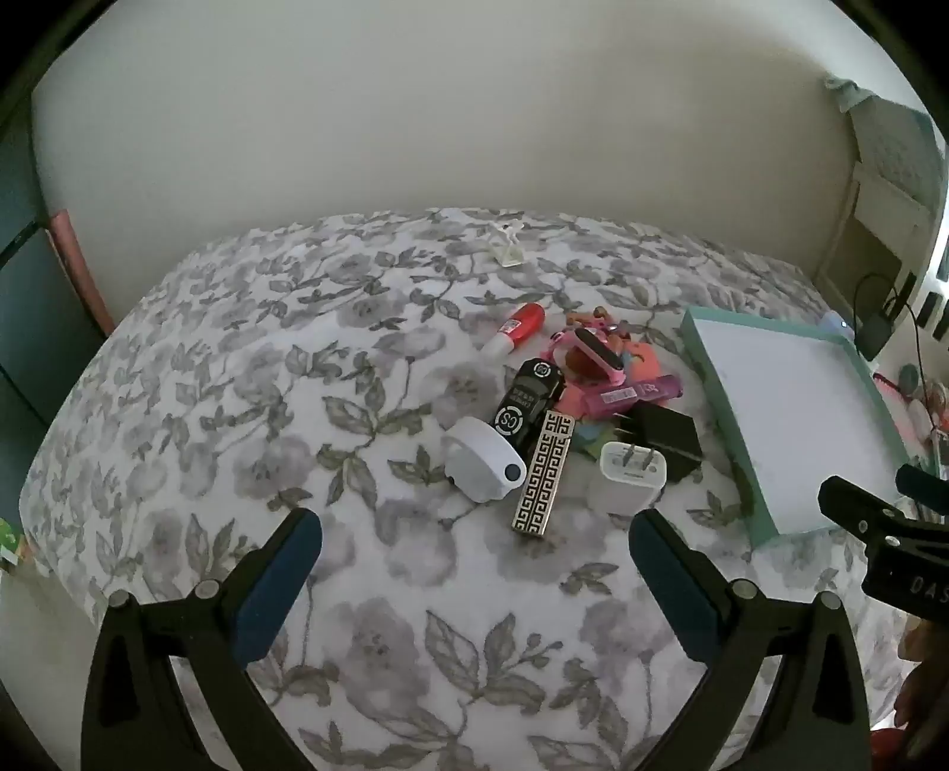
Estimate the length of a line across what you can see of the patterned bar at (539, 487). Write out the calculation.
True size ≈ 7.9 cm
Opposite edges: (526, 534), (561, 414)
Size in the image = √((561 - 526)² + (534 - 414)²) = 125 px
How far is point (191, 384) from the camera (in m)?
0.32
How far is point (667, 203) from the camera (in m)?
0.48
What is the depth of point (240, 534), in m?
0.21
